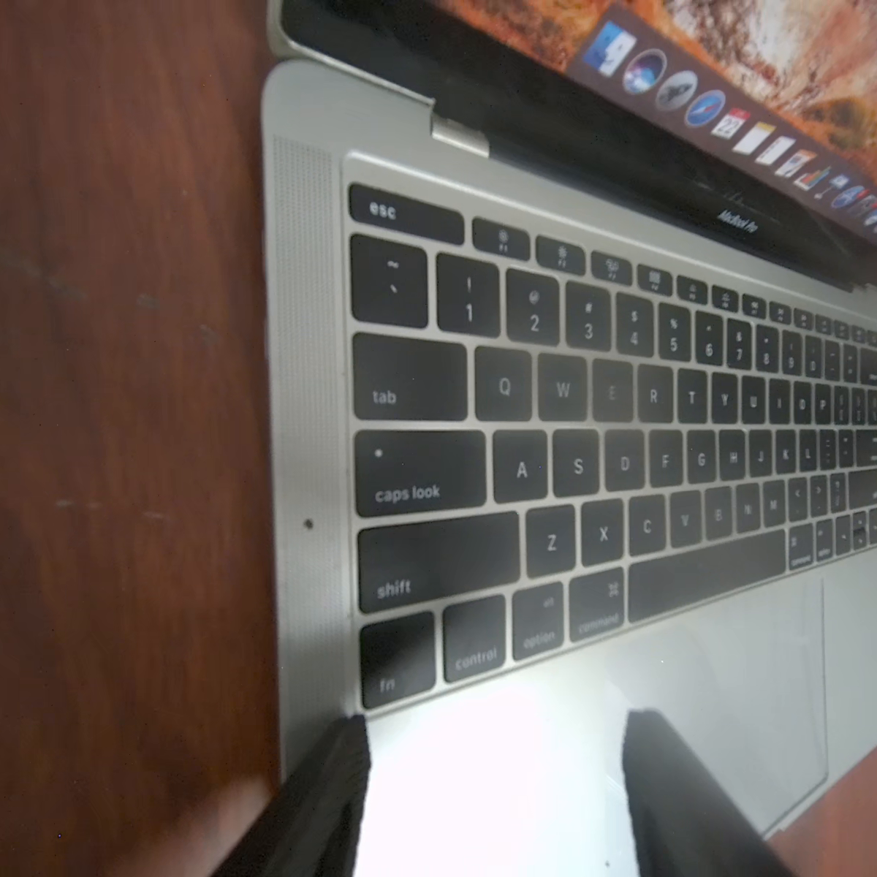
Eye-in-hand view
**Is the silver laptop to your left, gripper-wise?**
nope

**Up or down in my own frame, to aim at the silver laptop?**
up

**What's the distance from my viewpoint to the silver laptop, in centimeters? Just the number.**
14.4

